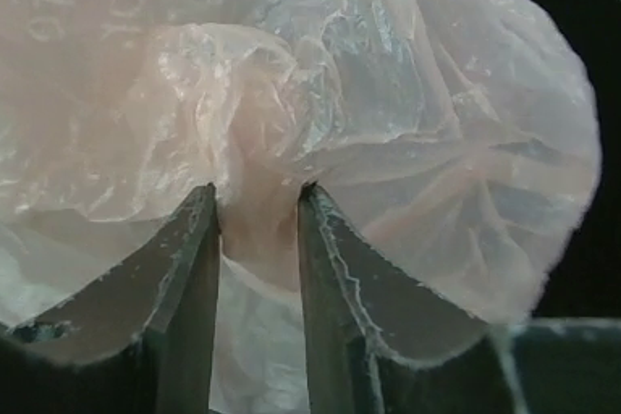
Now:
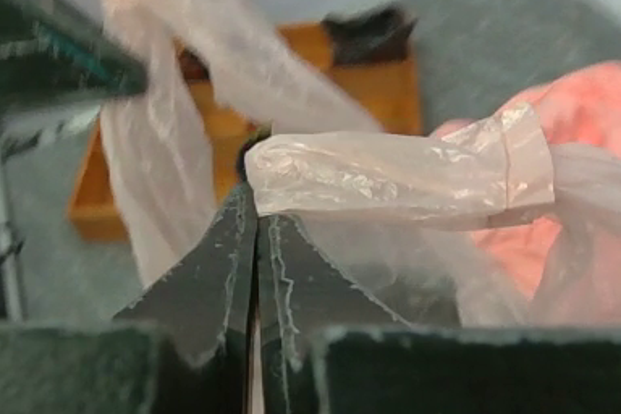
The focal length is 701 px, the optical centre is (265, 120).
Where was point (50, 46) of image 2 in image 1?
moved
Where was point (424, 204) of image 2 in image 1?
moved
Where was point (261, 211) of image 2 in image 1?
on the gripper
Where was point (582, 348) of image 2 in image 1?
on the gripper
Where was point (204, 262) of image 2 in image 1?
on the gripper
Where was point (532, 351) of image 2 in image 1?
on the gripper
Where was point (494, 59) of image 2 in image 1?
out of view
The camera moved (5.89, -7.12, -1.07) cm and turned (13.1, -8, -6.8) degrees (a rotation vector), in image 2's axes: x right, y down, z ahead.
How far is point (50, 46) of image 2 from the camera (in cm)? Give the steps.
In image 1: it moved, so can't triangulate
Depth by eye ≈ 24.0 cm
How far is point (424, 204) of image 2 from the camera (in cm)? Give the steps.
In image 1: it moved, so can't triangulate
Depth by eye ≈ 12.6 cm
